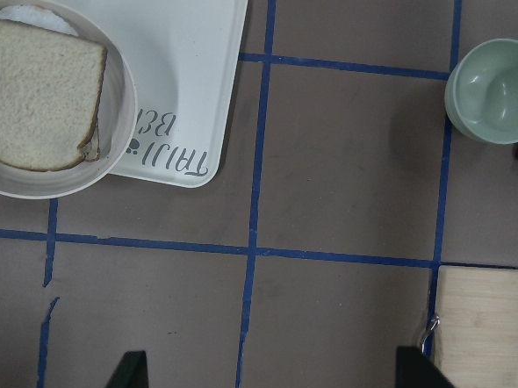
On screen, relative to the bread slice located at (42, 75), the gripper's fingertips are lower.
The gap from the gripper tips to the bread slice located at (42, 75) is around 15.3in.
